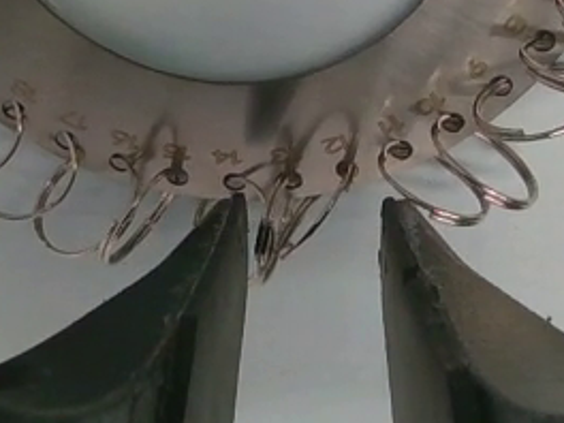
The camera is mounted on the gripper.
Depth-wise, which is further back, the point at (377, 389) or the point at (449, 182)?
The point at (377, 389)
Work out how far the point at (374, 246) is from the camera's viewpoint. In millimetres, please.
179 mm
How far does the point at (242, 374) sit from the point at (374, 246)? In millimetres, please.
50 mm
